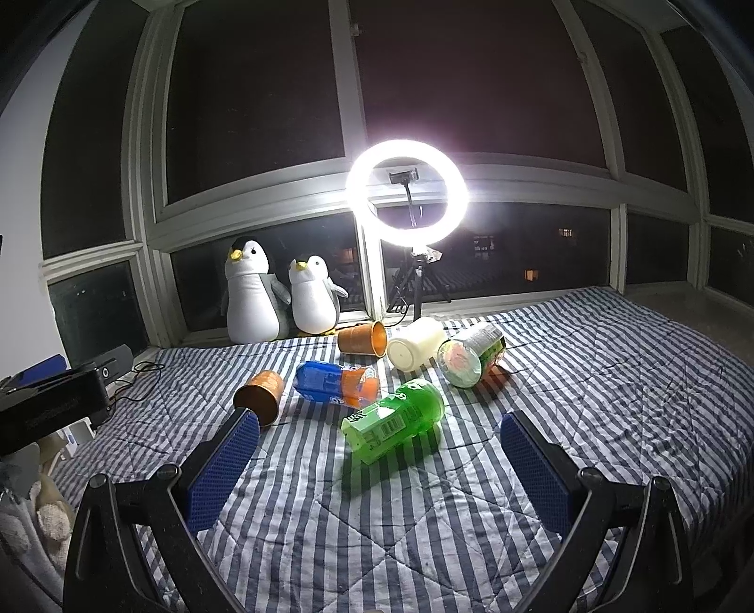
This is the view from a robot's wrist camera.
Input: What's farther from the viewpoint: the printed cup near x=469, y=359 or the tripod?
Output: tripod
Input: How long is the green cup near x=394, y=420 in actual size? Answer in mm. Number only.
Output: 130
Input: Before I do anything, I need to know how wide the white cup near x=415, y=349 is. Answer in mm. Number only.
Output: 81
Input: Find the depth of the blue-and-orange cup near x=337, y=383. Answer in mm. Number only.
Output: 417
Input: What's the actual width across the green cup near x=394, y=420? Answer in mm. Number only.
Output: 60
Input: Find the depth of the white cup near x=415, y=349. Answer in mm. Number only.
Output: 498
